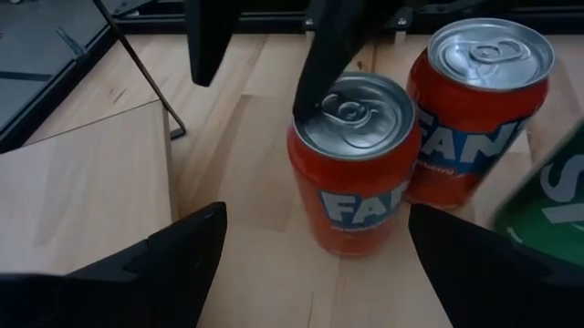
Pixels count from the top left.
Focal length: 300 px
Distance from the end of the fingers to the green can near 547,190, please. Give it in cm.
roughly 12.3 centimetres
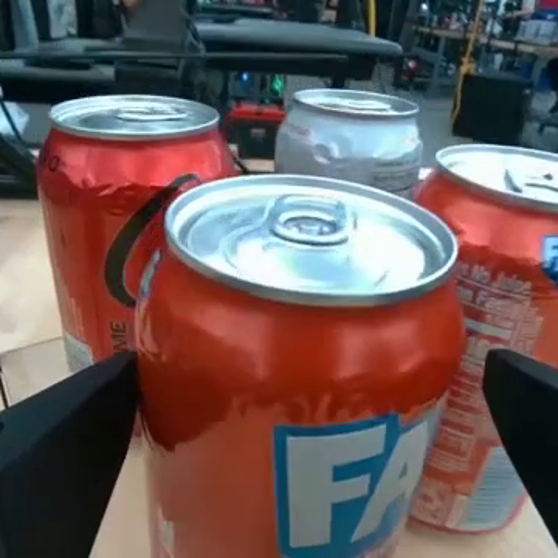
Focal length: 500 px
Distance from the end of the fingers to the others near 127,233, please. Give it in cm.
roughly 7.9 centimetres
